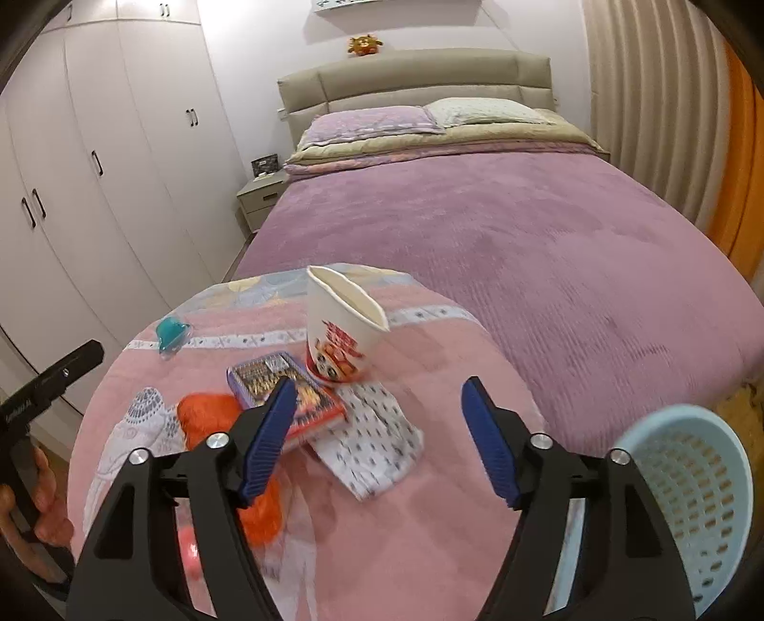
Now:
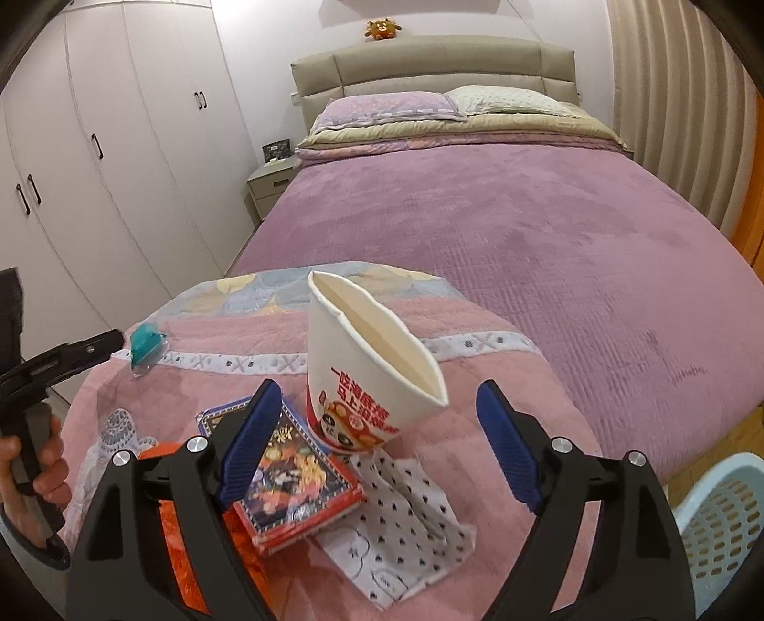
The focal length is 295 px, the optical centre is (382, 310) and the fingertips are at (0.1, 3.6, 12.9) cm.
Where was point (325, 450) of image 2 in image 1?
[320, 384]
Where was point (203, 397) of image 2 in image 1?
[224, 367]
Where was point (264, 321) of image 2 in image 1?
[270, 310]
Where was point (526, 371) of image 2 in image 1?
[462, 333]
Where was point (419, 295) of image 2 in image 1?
[386, 285]
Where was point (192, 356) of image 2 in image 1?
[213, 339]
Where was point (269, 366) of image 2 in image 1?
[277, 339]
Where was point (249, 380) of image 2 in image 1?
[261, 351]
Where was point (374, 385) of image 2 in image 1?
[348, 326]
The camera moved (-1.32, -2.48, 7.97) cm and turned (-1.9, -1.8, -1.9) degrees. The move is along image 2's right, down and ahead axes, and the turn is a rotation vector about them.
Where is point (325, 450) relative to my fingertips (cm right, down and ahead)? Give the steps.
In image 1: (320, 384)
Lens distortion: too large to triangulate
Depth: about 13.6 cm
Right of the camera: about -2.9 cm
Down from the camera: about 7.1 cm
From the fingertips = (right, down, depth) - fingertips = (-2.9, 7.1, 13.6) - (0.1, 3.6, 12.9) = (-3.0, 3.5, 0.7) cm
Between the fingers? no
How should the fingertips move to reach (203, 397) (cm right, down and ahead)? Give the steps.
In image 1: (224, 367)
Lens distortion: too large to triangulate
Depth: about 19.4 cm
Right of the camera: about -14.0 cm
Down from the camera: about 6.8 cm
From the fingertips = (right, down, depth) - fingertips = (-14.0, 6.8, 19.4) - (0.1, 3.6, 12.9) = (-14.1, 3.2, 6.5) cm
Between the fingers? no
